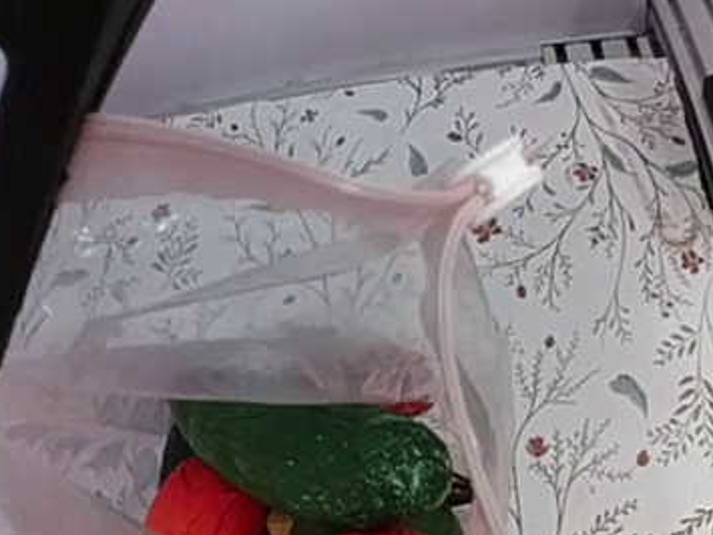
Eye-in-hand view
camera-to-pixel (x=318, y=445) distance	19 cm
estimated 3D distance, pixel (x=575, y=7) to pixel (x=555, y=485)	39 cm
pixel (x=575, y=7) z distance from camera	52 cm
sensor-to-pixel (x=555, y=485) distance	33 cm
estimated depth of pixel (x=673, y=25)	47 cm
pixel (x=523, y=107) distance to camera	47 cm
